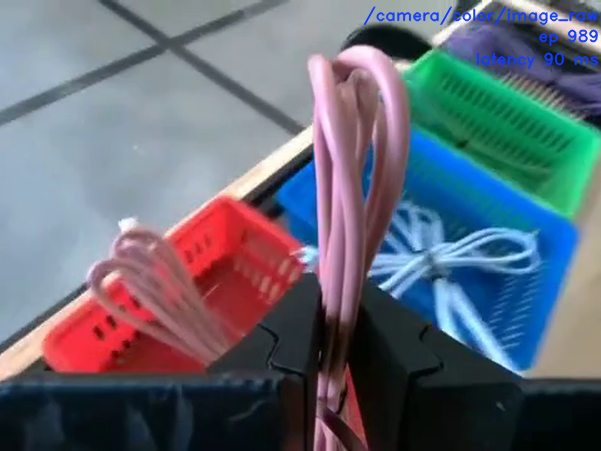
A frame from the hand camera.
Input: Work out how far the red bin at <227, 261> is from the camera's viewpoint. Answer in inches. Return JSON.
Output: {"result_in": 9.5}
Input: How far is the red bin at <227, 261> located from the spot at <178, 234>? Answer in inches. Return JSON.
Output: {"result_in": 1.8}
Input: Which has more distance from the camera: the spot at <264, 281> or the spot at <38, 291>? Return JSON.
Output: {"result": "spot at <38, 291>"}
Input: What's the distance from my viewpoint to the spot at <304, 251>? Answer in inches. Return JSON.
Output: {"result_in": 7.8}
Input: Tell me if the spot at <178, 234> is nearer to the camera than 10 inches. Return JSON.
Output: {"result": true}
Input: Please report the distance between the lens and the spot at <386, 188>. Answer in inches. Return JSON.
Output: {"result_in": 3.3}
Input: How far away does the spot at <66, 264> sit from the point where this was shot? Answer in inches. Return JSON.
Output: {"result_in": 46.5}
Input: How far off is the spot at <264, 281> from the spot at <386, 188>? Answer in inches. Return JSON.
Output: {"result_in": 6.3}
